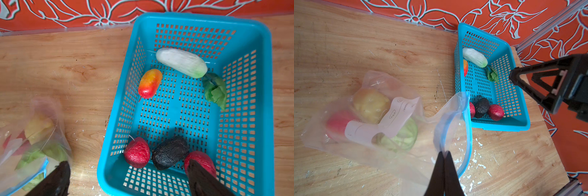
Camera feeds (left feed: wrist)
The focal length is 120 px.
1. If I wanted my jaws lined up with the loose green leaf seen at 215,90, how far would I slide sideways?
0.209 m right.
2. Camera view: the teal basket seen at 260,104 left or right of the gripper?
Right.
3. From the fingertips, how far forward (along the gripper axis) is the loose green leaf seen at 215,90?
Approximately 0.202 m.
